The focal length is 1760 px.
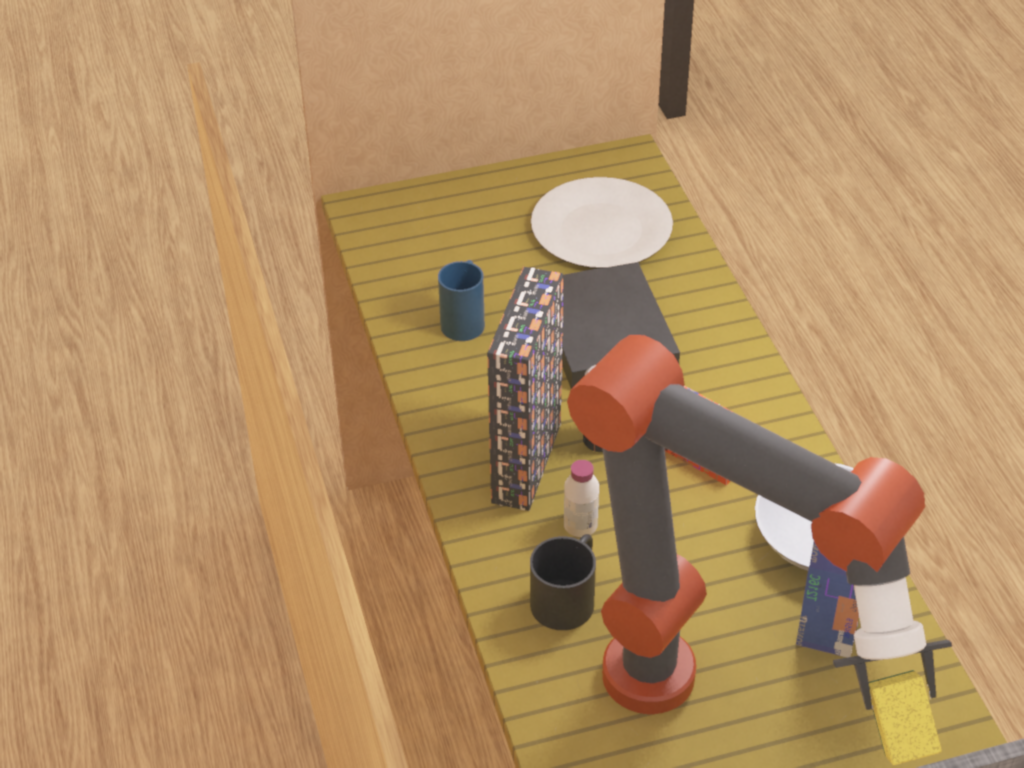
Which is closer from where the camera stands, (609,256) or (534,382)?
(534,382)

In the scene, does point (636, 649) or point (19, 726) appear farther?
point (19, 726)

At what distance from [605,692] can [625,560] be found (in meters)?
0.25

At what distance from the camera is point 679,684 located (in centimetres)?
218.9

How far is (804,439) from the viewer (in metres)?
2.53

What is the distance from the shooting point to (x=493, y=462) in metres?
2.39

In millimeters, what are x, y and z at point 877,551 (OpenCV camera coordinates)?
(393, 180, 1889)

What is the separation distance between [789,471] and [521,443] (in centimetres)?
53.2

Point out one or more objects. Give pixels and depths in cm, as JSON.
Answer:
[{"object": "box", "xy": [525, 387], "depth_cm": 227.1}, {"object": "plate", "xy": [601, 222], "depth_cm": 288.1}]

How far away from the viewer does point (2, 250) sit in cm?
398.9

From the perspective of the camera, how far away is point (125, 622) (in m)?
3.23

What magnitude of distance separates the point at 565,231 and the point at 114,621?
113.0 centimetres

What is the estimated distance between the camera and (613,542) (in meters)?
2.40

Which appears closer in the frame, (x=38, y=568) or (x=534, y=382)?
(x=534, y=382)

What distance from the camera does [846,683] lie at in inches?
87.79

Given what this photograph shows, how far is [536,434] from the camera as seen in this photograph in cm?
238.3

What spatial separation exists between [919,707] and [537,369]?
67.1cm

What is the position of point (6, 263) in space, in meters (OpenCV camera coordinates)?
(-1.138, -0.271, 3.957)
